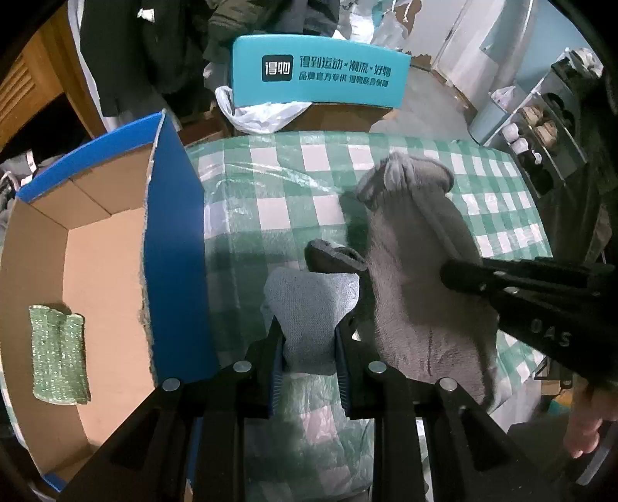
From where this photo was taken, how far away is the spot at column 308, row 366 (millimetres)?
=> 104 millimetres.
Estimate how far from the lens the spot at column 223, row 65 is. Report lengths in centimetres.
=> Estimated at 33.5 centimetres.
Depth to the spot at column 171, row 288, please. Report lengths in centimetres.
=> About 11.6 centimetres.
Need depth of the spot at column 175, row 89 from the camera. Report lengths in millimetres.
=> Its depth is about 318 millimetres.
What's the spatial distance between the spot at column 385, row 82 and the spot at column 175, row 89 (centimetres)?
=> That's roughly 41.6 centimetres.
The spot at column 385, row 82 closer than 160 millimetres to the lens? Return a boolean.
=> false
